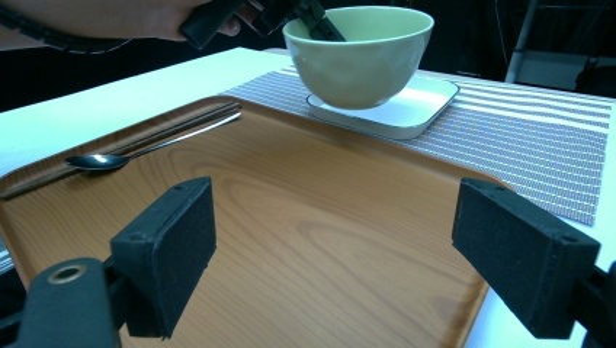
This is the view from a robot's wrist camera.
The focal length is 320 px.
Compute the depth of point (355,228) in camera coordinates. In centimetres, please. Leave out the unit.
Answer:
21.7
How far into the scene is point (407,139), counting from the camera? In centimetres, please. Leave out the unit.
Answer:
31.8
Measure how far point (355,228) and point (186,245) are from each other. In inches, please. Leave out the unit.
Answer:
6.2
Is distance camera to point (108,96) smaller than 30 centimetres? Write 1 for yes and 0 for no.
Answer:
0
